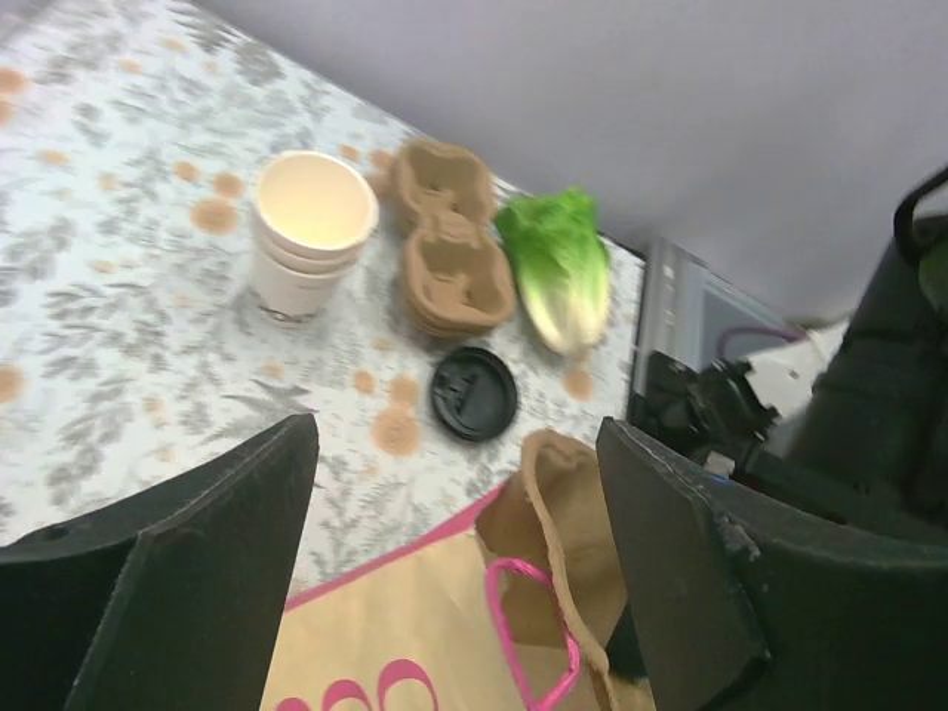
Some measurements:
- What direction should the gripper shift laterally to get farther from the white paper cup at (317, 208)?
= right
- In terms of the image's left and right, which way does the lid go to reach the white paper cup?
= left
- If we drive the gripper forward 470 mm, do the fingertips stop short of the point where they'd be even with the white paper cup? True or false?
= false
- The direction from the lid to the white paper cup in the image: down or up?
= up
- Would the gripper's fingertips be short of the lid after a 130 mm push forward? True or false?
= true
